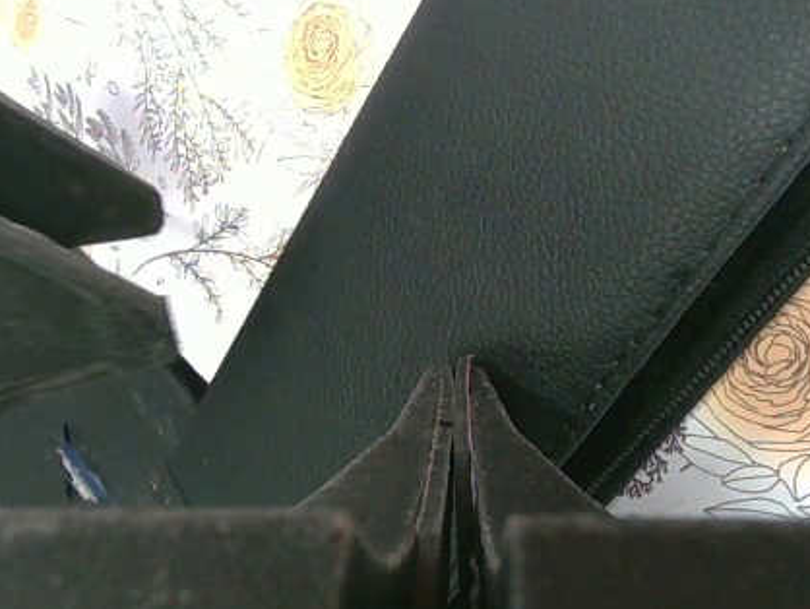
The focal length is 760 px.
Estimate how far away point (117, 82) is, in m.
0.28
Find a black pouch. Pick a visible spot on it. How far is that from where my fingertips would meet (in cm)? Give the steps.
Where the fingertips would meet: pixel (456, 386), depth ≈ 14.9 cm
Black pouch: pixel (576, 192), depth ≈ 13.7 cm
Forward = object depth − fingertip depth = 13.7 − 14.9 = -1.2 cm
Right of the fingertips ≈ 2.2 cm
Down from the fingertips ≈ -3.6 cm
Distance = √(forward² + right² + down²) = √((-1.2)² + 2.2² + (-3.6)²) = 4.4 cm
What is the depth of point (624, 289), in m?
0.13
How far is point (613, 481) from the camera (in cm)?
15.7
